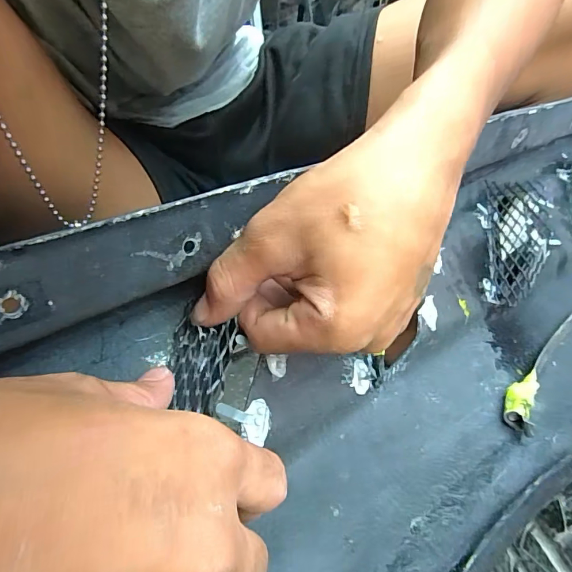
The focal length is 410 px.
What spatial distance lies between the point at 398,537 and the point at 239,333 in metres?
0.129

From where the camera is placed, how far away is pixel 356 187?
16.4 centimetres

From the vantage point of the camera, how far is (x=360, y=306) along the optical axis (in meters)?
0.160

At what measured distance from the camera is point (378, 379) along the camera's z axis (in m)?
0.251

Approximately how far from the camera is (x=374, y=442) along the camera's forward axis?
0.232 m

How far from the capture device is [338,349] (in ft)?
0.545

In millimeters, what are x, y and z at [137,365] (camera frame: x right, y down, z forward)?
(-75, 41, 201)

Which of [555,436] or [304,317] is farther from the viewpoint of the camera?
[555,436]

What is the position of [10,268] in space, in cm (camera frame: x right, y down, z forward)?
(-9.8, -0.6, 14.2)

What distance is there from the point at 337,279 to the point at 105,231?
9.3 cm

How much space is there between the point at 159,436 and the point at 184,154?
340 mm

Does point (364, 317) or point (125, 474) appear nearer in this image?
point (125, 474)

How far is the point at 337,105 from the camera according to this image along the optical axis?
45.3 centimetres

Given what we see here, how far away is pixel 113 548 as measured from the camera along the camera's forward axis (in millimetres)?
84

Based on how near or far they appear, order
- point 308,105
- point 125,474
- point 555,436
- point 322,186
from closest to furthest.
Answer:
point 125,474, point 322,186, point 555,436, point 308,105

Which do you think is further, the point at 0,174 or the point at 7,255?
the point at 0,174

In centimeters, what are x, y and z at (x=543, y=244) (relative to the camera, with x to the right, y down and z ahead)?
(19.6, -3.0, 32.2)

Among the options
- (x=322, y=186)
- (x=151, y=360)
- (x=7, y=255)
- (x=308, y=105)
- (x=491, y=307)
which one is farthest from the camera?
(x=308, y=105)

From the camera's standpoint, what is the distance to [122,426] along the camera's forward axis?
100 millimetres

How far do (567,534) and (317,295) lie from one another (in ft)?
0.800

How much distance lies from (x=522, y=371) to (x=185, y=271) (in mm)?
245

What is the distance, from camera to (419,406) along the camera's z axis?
0.839 feet

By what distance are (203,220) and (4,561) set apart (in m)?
0.144
